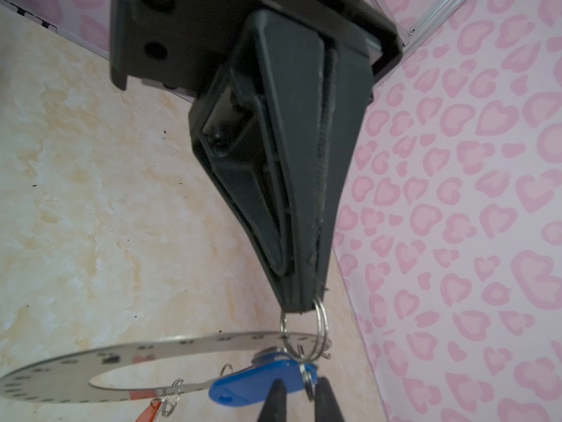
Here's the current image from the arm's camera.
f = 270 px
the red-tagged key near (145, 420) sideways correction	left 17.1cm
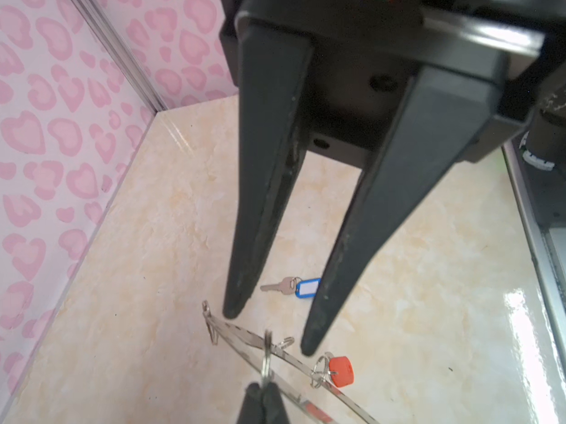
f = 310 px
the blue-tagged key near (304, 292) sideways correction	right 6.3cm
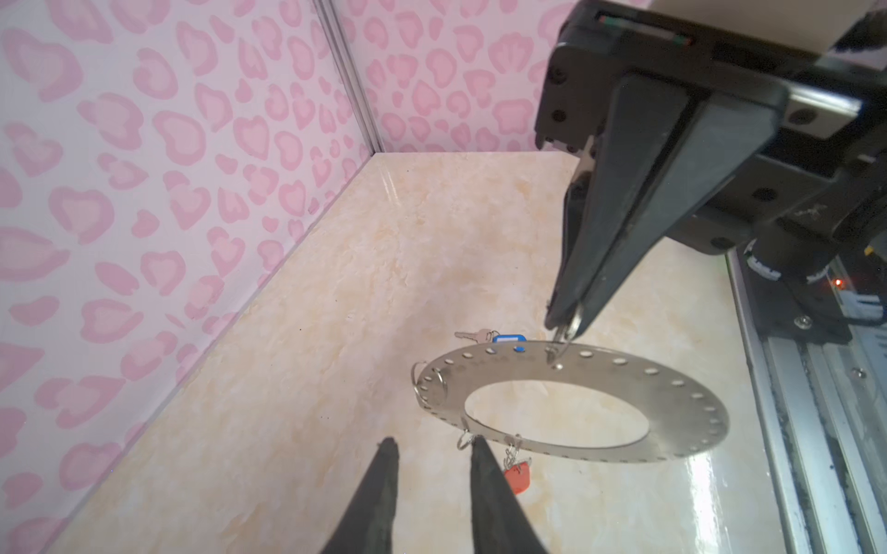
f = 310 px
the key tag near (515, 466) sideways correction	right 8.7cm
